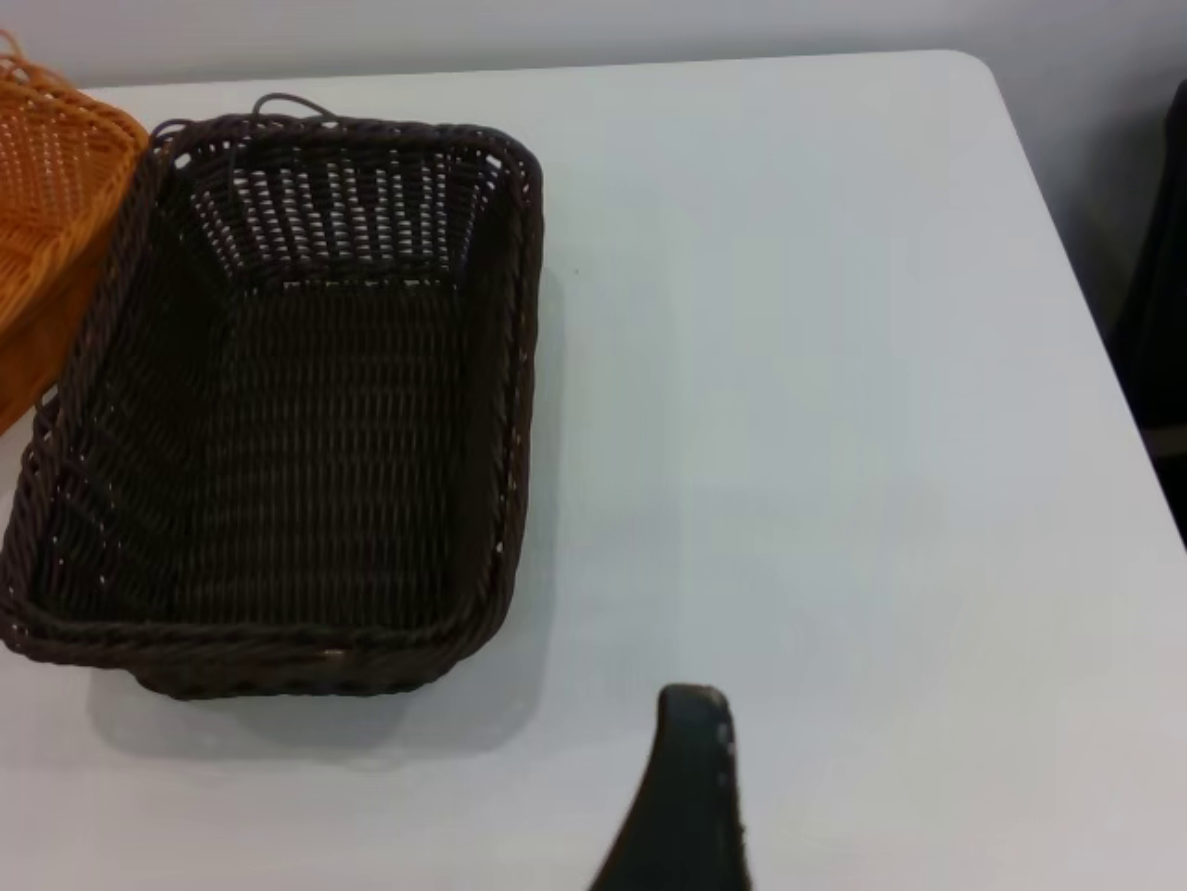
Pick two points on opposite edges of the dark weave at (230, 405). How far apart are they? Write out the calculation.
True size ~ 19.6 cm
Edge pixels: (55, 395), (529, 424)
Size in pixels = sqrt((529 - 55)**2 + (424 - 395)**2) = 475 px
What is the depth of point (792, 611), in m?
0.503
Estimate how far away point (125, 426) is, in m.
0.499
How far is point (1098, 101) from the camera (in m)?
0.768
